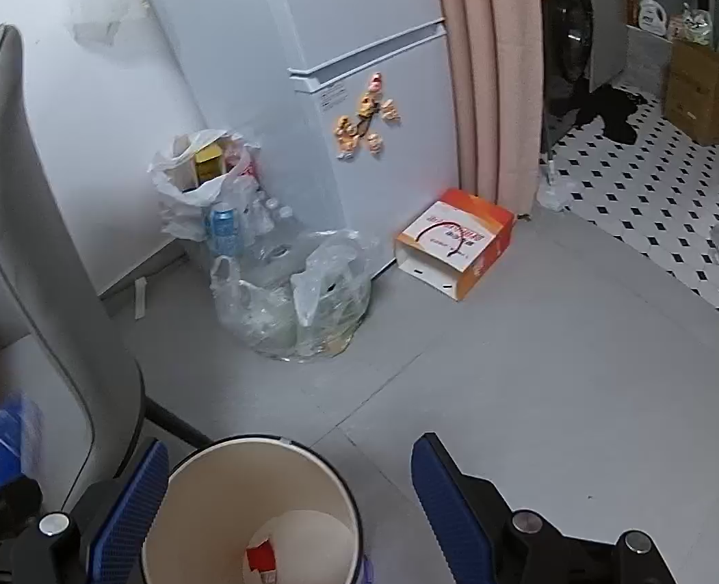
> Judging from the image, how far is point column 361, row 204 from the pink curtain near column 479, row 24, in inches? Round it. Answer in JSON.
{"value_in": 20}
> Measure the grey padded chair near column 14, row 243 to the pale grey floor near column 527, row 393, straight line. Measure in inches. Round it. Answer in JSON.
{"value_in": 36}
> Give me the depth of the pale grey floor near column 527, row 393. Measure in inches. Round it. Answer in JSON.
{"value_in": 33}
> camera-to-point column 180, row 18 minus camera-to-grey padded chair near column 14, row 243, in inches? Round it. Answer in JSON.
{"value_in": 19}
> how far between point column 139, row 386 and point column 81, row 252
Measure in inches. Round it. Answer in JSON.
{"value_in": 31}
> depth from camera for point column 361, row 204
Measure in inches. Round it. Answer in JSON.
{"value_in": 36}
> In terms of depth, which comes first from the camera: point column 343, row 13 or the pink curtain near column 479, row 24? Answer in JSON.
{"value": "point column 343, row 13"}
